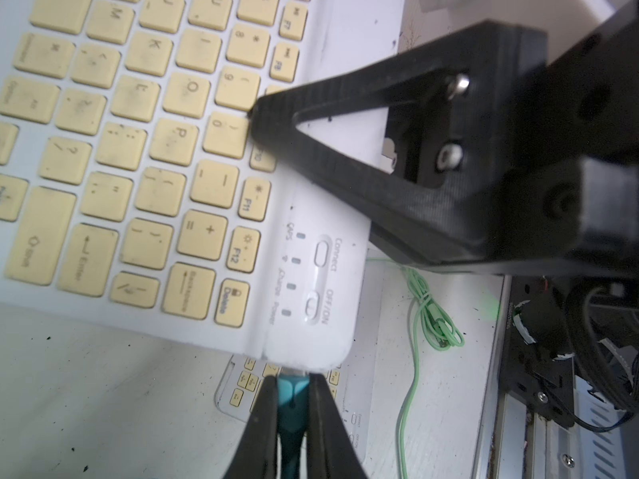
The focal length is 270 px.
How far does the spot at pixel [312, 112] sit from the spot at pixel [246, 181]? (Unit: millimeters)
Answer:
Approximately 31 mm
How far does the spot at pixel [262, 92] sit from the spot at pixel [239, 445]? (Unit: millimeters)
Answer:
Approximately 102 mm
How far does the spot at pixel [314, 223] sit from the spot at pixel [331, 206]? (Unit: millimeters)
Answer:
Approximately 8 mm
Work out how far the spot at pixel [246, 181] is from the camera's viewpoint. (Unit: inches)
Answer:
Approximately 3.6 in
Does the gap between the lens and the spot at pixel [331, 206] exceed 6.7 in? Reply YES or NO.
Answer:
NO
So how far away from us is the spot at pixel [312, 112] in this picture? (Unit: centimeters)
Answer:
Approximately 8.8 cm
